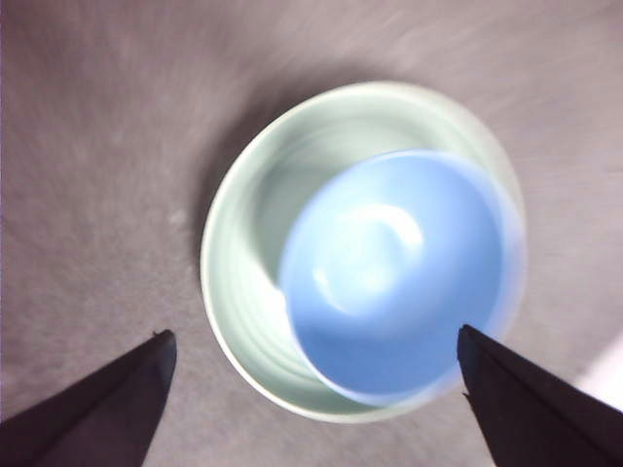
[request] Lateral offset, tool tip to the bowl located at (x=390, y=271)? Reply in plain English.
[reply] The off-center distance of the bowl located at (x=390, y=271) from the gripper centerline is 4.7 centimetres to the right.
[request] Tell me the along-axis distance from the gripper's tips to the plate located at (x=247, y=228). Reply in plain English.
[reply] In the gripper's forward direction, the gap from the tips to the plate located at (x=247, y=228) measures 13.8 centimetres.
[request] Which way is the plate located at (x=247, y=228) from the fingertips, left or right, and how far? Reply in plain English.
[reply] The horizontal offset in the image from the tool tip to the plate located at (x=247, y=228) is 4.3 centimetres to the left.
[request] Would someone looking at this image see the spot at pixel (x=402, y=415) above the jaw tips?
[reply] No.
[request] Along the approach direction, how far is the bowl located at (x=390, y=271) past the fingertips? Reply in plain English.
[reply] The fingertips would draw even with the bowl located at (x=390, y=271) after a forward move of 16.1 centimetres.
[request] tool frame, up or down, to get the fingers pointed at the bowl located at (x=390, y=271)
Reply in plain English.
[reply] For pointing at the bowl located at (x=390, y=271), the required vertical shift in the tool frame is down.
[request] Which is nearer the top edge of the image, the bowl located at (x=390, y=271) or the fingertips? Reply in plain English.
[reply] The bowl located at (x=390, y=271) is nearer the top of the image than the fingertips.
